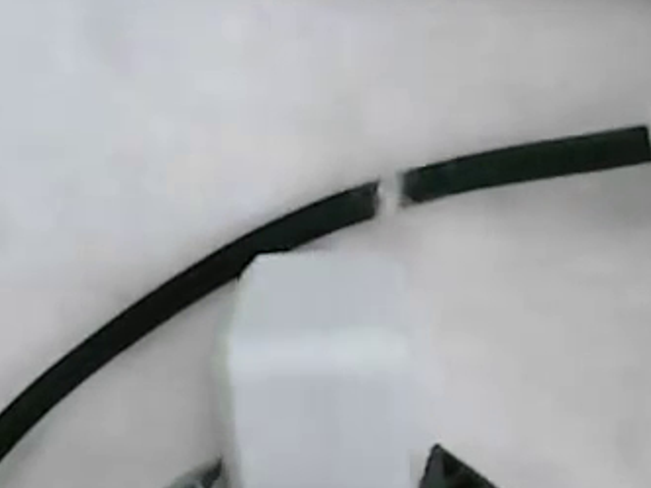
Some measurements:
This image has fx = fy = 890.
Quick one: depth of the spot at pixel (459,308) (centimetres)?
11.0 centimetres
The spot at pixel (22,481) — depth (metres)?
0.116 metres
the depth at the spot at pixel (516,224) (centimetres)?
10.7 centimetres
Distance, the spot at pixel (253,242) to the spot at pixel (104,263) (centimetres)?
1.9 centimetres
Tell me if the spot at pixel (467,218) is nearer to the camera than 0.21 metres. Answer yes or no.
yes
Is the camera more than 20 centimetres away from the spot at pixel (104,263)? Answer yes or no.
no
